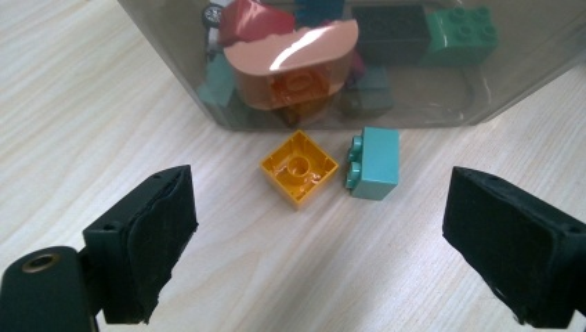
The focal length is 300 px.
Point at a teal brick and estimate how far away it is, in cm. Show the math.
Location: (373, 152)
Edge pixels: (371, 198), (375, 127)
Apparent size = √((375 - 371)² + (198 - 127)²) = 71 px
Actual size ≈ 4.0 cm
Depth = focal length × actual size / apparent size = 300 × 4.0 / 71 = 16.9 cm
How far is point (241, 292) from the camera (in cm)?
16.4
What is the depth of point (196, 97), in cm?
15.9
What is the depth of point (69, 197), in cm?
18.5
